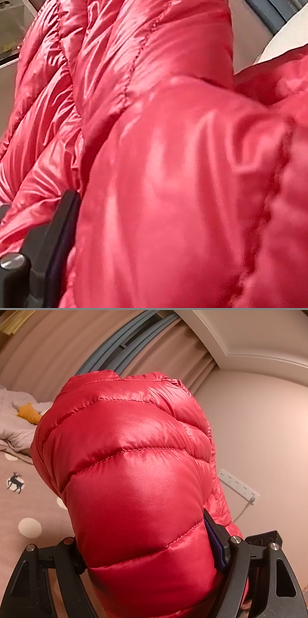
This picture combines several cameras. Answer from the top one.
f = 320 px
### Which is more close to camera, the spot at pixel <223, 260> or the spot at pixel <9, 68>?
The spot at pixel <223, 260>.

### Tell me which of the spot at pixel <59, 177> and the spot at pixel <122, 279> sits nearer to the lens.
The spot at pixel <122, 279>.

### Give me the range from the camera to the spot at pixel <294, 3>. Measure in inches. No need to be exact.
Around 47in.

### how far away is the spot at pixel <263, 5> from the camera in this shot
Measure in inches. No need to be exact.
Around 49in.

